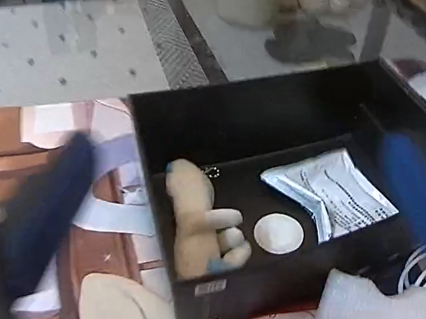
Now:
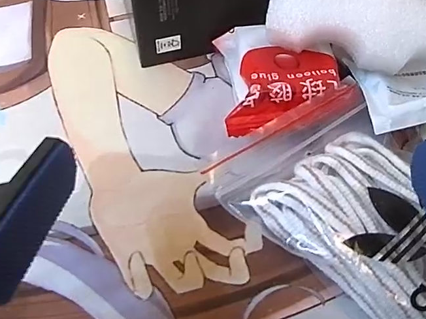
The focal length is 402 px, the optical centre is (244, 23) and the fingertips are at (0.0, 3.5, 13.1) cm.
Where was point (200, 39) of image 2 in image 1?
[239, 314]
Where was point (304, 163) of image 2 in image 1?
out of view
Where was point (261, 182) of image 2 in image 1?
out of view
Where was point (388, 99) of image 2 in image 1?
out of view
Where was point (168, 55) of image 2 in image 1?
out of view
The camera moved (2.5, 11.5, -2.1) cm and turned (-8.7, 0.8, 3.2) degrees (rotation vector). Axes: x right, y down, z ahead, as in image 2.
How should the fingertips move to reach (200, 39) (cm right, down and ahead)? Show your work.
Match in image 1: (239, 314)
Lens distortion: too large to triangulate
Estimated depth ≈ 20.6 cm
Right of the camera = (x - centre x) × depth / focal length = (200 - 244) × 20.6 / 402 = -2.3 cm
Down from the camera = (y - centre y) × depth / focal length = (39 - 23) × 20.6 / 402 = 0.8 cm
From the fingertips = (right, down, depth) - fingertips = (-2.3, 0.8, 20.6) - (0.0, 3.5, 13.1) = (-2.3, -2.7, 7.5) cm
Between the fingers? no
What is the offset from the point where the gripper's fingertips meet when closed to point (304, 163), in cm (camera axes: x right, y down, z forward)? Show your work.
Match in image 1: out of view, so can't triangulate
Estimated depth ≈ 13.8 cm
Right of the camera ≈ 2.2 cm
Down from the camera ≈ 5.1 cm
From the fingertips = (right, down, depth) - fingertips = (2.2, 5.1, 13.8) - (0.0, 3.5, 13.1) = (2.2, 1.6, 0.7) cm
Between the fingers? maybe
